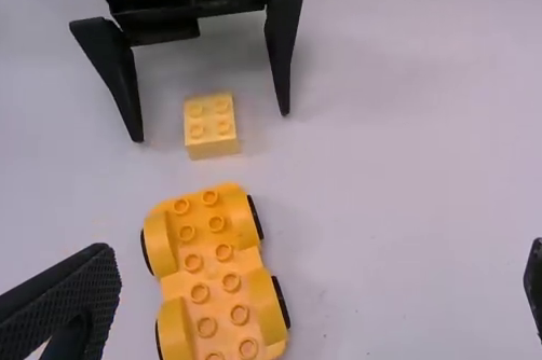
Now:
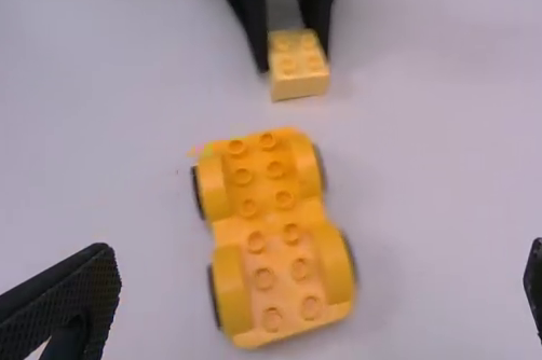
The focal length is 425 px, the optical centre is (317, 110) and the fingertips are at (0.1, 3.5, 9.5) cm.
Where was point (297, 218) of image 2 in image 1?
[235, 268]
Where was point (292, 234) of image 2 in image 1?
[230, 283]
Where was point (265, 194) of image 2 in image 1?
[206, 248]
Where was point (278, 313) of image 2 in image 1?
[219, 357]
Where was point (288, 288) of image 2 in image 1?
[228, 333]
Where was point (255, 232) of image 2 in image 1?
[198, 284]
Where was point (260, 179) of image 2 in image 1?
[202, 234]
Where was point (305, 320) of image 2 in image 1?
out of view
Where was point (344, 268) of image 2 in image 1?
[277, 312]
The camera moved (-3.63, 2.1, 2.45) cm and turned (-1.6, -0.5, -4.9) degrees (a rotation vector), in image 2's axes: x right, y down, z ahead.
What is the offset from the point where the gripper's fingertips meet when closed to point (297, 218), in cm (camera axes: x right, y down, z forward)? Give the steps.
Match in image 1: (235, 268)
Lens distortion: small
Without the rotation = (235, 268) rotated by (1.6, 0.5, 4.9) degrees = (227, 247)
Shift in x = 227 - 297 = -70 px
Pixels from centre = 227 - 317 = -90 px
Depth = (focal length · move right - pixels from centre · move ahead) / shift = (425 · (-3.63) - (-90) · 2.45) / (-70) = (-1542.75 - (-220.5)) / (-70) = -1322.25 / (-70) = 18.9 cm
Right of the camera = (x - centre x) · depth / focal length = (297 - 317) · 18.9 / 425 = -0.9 cm
Down from the camera = (y - centre y) · depth / focal length = (218 - 110) · 18.9 / 425 = 4.8 cm
Offset = (right, down, depth) - fingertips = (-0.9, 4.8, 18.9) - (0.1, 3.5, 9.5) = (-1.0, 1.3, 9.4) cm
Is that point where the fingertips would close? no
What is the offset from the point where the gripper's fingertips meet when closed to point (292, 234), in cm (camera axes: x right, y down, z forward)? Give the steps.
Match in image 1: (230, 283)
Lens distortion: small
Without the rotation = (230, 283) rotated by (1.6, 0.5, 4.9) degrees = (221, 261)
Shift in x = 221 - 292 = -71 px
Pixels from centre = 221 - 317 = -96 px
Depth = (focal length · move right - pixels from centre · move ahead) / shift = (425 · (-3.63) - (-96) · 2.45) / (-71) = (-1542.75 - (-235.2)) / (-71) = -1307.55 / (-71) = 18.4 cm
Right of the camera = (x - centre x) · depth / focal length = (292 - 317) · 18.4 / 425 = -1.1 cm
Down from the camera = (y - centre y) · depth / focal length = (234 - 110) · 18.4 / 425 = 5.4 cm
Offset = (right, down, depth) - fingertips = (-1.1, 5.4, 18.4) - (0.1, 3.5, 9.5) = (-1.2, 1.9, 8.9) cm
Is that point where the fingertips would close? no
